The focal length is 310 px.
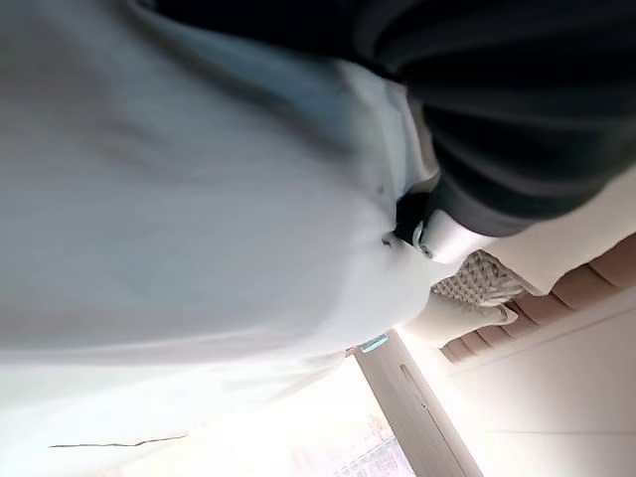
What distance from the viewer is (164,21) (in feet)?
0.333

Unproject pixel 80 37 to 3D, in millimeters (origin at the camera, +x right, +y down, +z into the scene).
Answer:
(-76, -69, 96)

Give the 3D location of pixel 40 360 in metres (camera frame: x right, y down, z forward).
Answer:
(-0.134, 0.049, 0.146)

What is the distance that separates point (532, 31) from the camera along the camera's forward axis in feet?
0.299

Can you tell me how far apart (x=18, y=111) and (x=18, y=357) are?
0.102 m

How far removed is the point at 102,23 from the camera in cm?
9.6

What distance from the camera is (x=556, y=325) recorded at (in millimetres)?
1072

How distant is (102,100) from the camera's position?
10.3 centimetres

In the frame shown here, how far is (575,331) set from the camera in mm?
1036

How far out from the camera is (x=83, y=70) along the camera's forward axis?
98 millimetres

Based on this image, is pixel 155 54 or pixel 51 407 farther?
pixel 51 407

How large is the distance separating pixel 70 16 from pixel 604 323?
132.7 centimetres

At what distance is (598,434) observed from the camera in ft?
3.572

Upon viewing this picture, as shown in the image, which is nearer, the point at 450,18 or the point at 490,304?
the point at 450,18

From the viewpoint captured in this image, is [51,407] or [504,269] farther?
[504,269]

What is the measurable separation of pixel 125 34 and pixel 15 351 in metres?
0.137

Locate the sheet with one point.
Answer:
[199,199]
